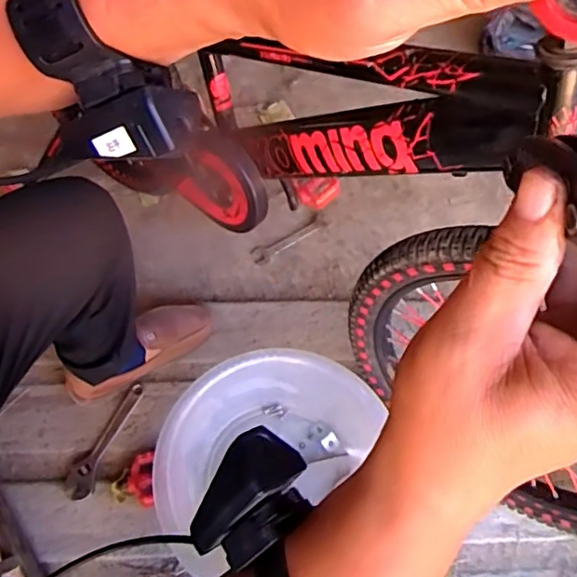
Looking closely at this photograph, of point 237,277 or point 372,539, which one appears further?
point 237,277

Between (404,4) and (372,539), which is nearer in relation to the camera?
(404,4)

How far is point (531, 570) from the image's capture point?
87.1cm

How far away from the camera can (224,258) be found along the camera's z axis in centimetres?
113.3

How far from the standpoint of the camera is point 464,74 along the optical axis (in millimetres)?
496

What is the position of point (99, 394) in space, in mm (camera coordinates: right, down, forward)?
(-306, 171, 949)

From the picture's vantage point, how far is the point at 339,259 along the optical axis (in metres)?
1.136

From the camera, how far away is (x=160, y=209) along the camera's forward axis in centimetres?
117.1

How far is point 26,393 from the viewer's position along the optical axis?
0.946 meters

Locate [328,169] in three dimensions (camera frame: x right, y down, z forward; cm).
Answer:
(4.8, -14.1, 70.1)

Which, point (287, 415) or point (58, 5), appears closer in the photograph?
point (58, 5)

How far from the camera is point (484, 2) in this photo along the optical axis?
0.552ft

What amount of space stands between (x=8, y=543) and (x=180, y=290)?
479 millimetres

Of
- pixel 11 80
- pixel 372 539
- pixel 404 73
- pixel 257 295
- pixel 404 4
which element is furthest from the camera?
pixel 257 295

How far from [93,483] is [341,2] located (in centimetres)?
84.4

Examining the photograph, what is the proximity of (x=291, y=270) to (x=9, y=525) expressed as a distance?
61.7 centimetres

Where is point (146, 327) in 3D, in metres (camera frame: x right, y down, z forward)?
(-0.234, 0.064, 0.970)

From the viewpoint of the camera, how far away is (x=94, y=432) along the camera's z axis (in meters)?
0.919

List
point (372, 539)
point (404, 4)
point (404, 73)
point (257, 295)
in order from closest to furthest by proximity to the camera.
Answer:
point (404, 4)
point (372, 539)
point (404, 73)
point (257, 295)

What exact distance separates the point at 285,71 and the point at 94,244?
88.2 centimetres

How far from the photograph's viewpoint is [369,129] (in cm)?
61.7

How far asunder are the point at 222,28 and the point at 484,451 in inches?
7.30

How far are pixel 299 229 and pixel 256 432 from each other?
3.012 ft
